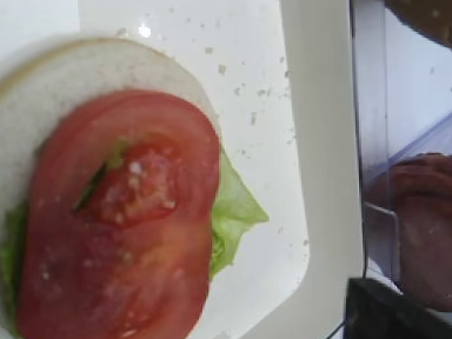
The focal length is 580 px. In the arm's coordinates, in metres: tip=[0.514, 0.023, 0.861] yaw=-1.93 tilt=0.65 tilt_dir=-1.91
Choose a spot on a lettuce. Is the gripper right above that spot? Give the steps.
Lettuce: pixel (237, 210)
Spot straight below the gripper: (50, 243)
Error right in the picture ~ 0.064 m
Error up in the picture ~ -0.005 m, ignoring height (the point only appears above the landing spot because of the viewpoint)
Picture right, in the arm's axes = (cos(yaw), sin(yaw)) = (cos(-1.93), sin(-1.93)) = (-0.352, -0.936)
Picture up, in the arm's axes = (-sin(yaw), cos(yaw)) = (0.936, -0.352)
Move = error right * picture right + error up * picture up = 0.064 * (-0.352, -0.936) + (-0.005) * (0.936, -0.352) = (-0.027, -0.058) m
Target = tip + move = (0.514, 0.023) + (-0.027, -0.058) = (0.487, -0.035) m
Distance to move = sqrt((-0.027)**2 + (-0.058)**2) = 0.064 m
Lined up (within 0.02 m)? 0.064 >= 0.02, so no
